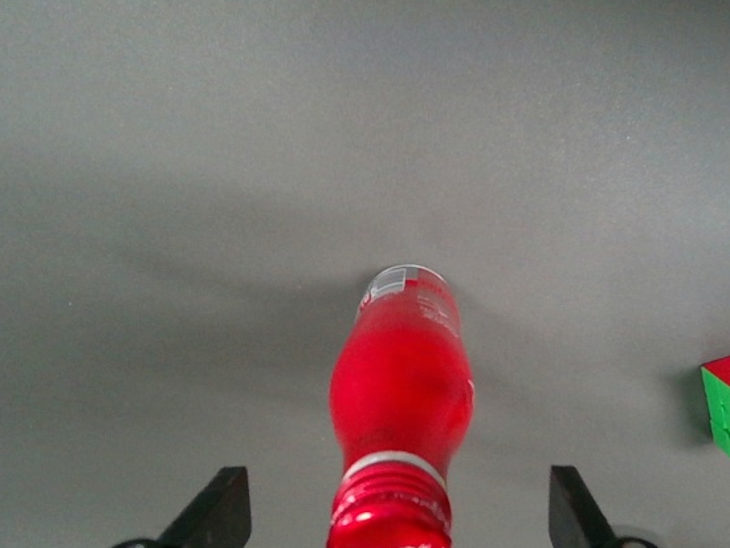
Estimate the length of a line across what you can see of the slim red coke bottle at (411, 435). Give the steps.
Real size ~ 4.0 cm
Endpoints: (336, 434), (464, 436)
Size in pixels = sqrt((464 - 336)**2 + (436 - 434)**2) = 128 px
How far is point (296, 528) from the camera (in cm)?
33.0
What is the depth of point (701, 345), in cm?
30.8
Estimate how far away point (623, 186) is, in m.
0.280
